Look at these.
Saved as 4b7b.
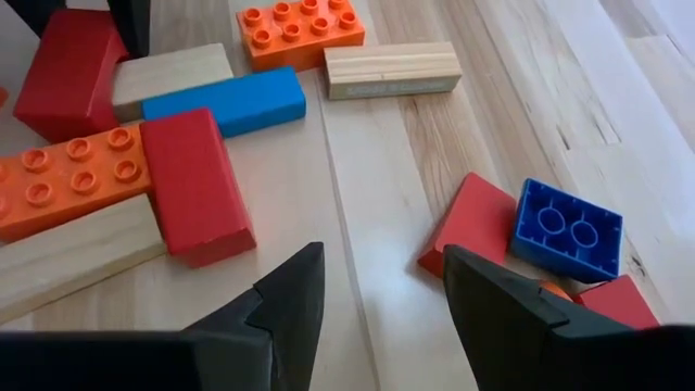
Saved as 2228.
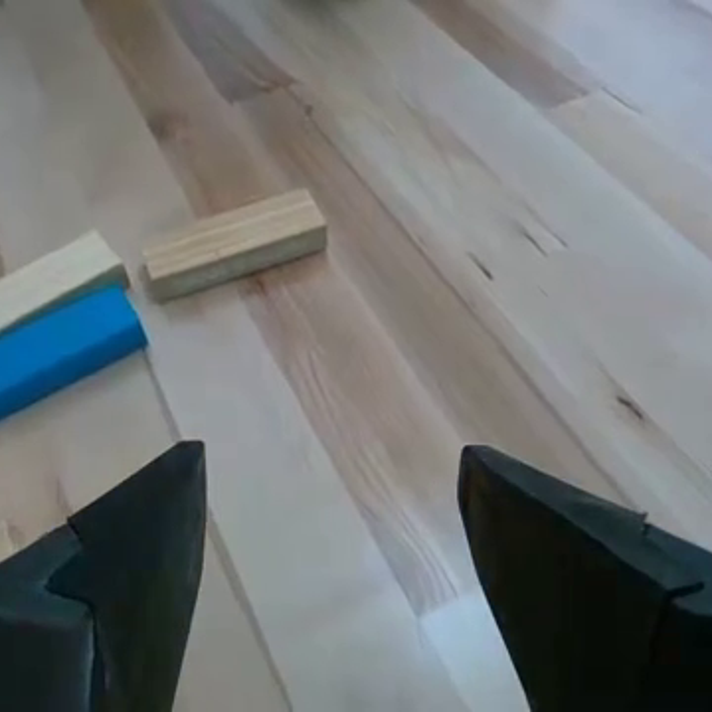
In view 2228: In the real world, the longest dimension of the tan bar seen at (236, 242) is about 7.6 centimeters.
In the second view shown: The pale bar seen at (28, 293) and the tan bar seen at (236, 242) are 8.5 centimeters apart.
